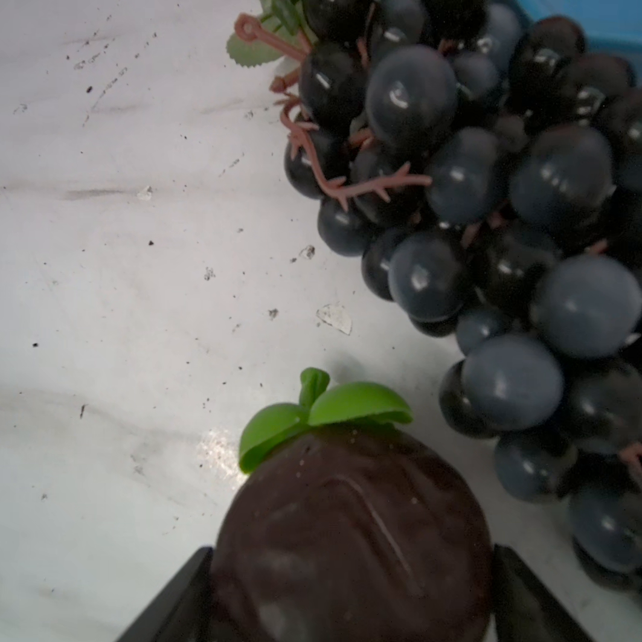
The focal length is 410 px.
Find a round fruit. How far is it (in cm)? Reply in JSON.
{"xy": [351, 577], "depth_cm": 6.7}
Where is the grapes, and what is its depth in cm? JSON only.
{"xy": [528, 264], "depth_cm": 8.3}
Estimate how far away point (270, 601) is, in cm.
6.7
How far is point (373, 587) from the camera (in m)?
0.067
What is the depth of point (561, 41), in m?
0.095
